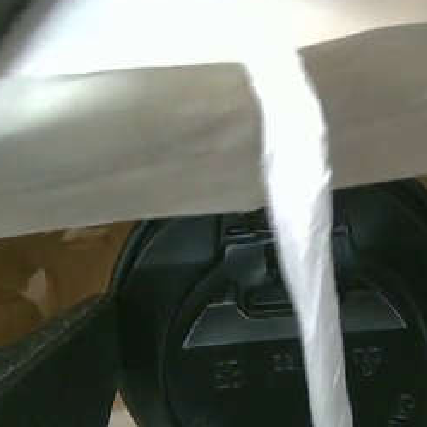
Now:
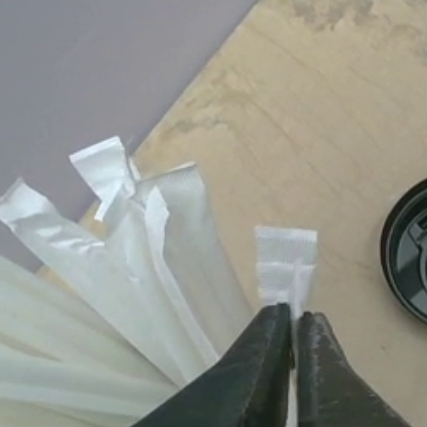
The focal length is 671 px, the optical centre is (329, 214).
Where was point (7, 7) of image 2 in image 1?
out of view
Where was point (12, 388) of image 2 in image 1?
out of view
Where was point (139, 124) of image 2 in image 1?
out of view
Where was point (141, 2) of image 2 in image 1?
out of view
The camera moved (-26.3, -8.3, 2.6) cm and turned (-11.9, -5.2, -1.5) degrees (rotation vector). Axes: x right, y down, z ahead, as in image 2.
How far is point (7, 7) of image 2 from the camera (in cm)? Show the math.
Match in image 1: out of view, so can't triangulate
Depth ≈ 33.5 cm
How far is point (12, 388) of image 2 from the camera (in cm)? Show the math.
Match in image 1: out of view, so can't triangulate
Depth ≈ 16.2 cm
